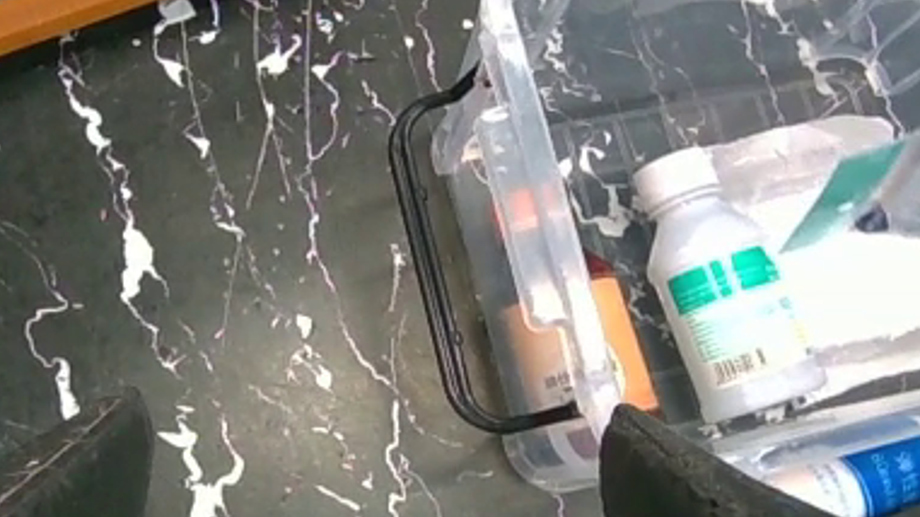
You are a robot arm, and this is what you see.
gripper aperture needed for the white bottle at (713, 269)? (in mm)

Just about 42 mm.

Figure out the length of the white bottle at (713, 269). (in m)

Maybe 0.099 m.

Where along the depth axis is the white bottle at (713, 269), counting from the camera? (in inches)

It's roughly 13.3 in from the lens.

